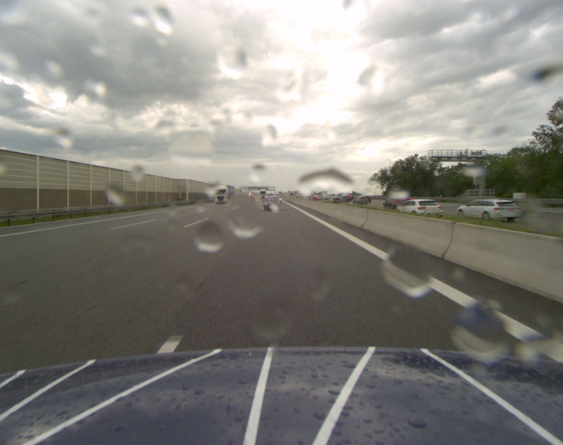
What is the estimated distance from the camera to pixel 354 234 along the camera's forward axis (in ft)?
37.9

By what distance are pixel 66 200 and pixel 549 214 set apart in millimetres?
43110

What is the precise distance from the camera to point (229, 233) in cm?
1302

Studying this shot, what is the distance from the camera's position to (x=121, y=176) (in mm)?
41037

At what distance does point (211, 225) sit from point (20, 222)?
15.8 m

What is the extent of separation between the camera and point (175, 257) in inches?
324

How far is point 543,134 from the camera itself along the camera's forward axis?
5560 cm

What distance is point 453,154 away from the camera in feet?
148

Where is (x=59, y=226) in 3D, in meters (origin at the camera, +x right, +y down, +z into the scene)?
(-13.99, 0.21, 18.27)

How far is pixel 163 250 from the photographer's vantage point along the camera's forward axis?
9338 millimetres

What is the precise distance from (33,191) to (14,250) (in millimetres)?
20459

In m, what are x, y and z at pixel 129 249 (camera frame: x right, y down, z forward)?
(-5.00, 0.84, 9.65)

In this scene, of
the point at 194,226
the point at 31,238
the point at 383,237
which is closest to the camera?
the point at 383,237

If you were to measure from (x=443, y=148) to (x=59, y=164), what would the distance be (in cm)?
4984

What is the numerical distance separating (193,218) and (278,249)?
14.2 meters

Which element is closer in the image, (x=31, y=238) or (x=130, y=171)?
(x=31, y=238)

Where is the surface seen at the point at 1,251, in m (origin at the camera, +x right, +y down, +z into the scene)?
(-9.46, 0.95, 9.83)

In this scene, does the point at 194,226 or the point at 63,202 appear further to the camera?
the point at 63,202

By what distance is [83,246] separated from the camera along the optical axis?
10.5m

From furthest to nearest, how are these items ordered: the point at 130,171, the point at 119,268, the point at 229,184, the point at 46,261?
1. the point at 229,184
2. the point at 130,171
3. the point at 46,261
4. the point at 119,268

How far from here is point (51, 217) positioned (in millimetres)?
25106

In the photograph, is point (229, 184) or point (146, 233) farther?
point (229, 184)

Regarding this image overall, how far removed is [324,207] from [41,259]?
1797 centimetres
